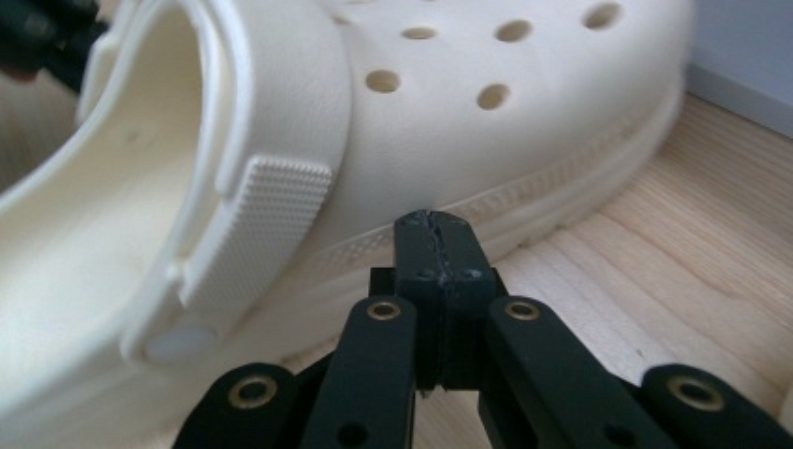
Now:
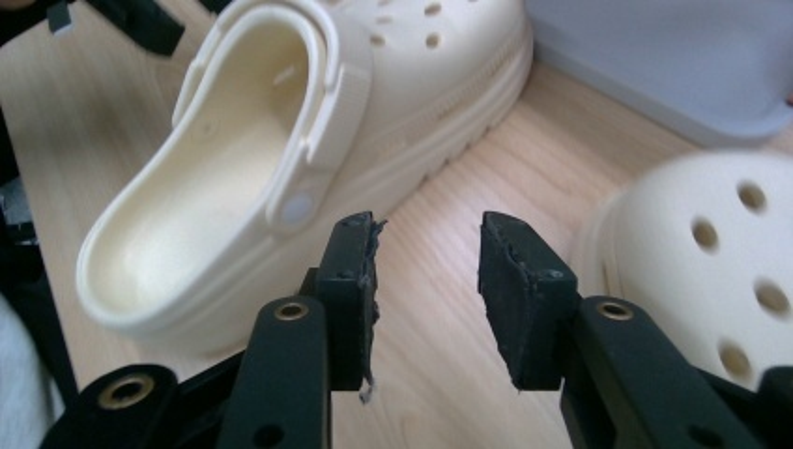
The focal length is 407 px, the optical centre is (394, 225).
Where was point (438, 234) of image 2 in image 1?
hidden
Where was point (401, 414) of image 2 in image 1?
out of view
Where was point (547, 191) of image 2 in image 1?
[692, 291]
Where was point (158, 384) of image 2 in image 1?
on the gripper
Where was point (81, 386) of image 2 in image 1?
out of view
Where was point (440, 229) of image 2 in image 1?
hidden
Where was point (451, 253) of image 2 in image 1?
hidden
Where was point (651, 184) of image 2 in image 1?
out of view
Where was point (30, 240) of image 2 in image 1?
out of view
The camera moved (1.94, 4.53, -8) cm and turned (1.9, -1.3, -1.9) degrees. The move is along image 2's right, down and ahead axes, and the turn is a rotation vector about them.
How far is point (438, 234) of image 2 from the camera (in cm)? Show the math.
In image 1: hidden, so can't triangulate
Depth by eye ≈ 20.6 cm
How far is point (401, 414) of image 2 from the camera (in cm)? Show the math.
In image 1: out of view, so can't triangulate
Depth by eye ≈ 17.2 cm
